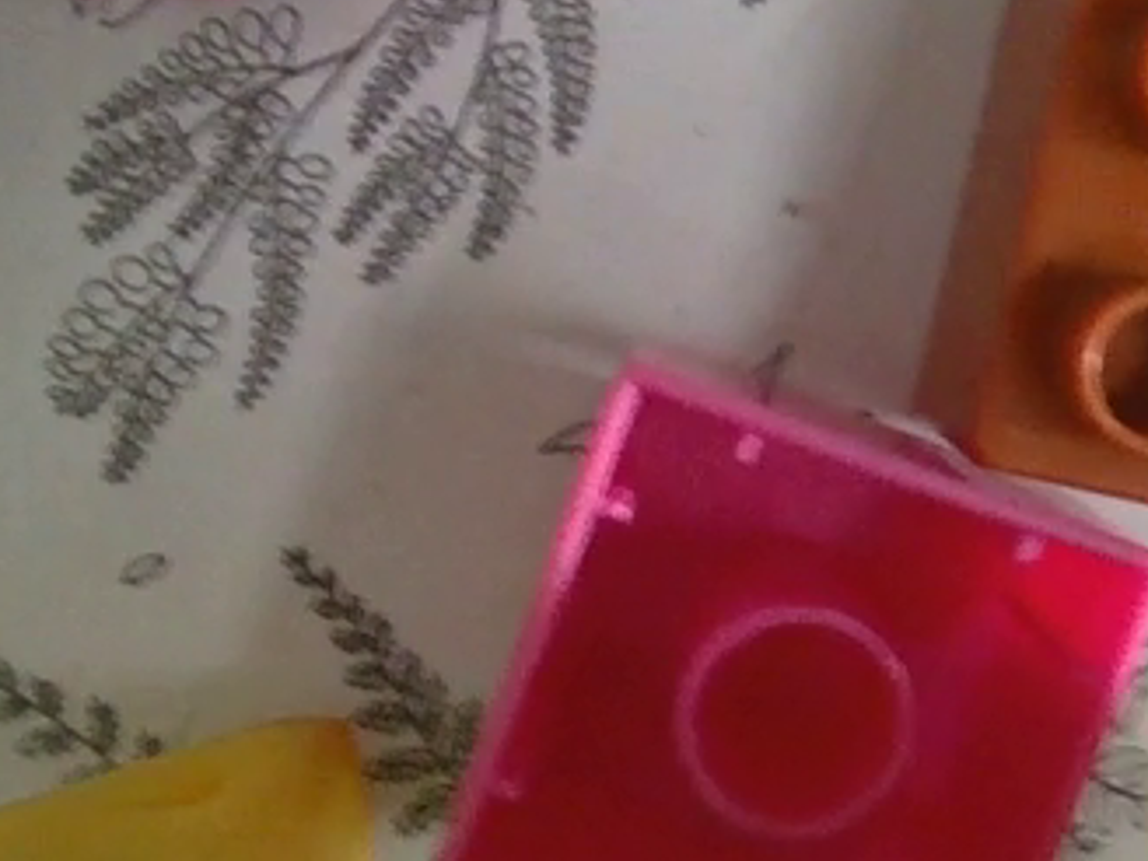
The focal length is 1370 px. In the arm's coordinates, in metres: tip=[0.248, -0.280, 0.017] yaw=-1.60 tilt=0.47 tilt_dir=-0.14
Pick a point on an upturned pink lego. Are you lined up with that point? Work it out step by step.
Upturned pink lego: at (792, 712)
Going straight down, the gripper lands at: (762, 774)
Offset right in the image ~ 0.001 m
Offset up in the image ~ 0.010 m
Image right, in the arm's axes = (cos(yaw), sin(yaw)) = (cos(-1.60), sin(-1.60)) = (-0.029, -1.000)
Image up, in the arm's axes = (-sin(yaw), cos(yaw)) = (1.000, -0.029)
Move = offset right * image right + offset up * image up = 0.001 * (-0.029, -1.000) + 0.010 * (1.000, -0.029) = (0.010, -0.001) m
New position = tip + move = (0.248, -0.280) + (0.010, -0.001) = (0.258, -0.281) m
Length of the move = sqrt(0.010**2 + (-0.001)**2) = 0.010 m
Lined up (within 0.02 m)? 0.010 < 0.02, so yes
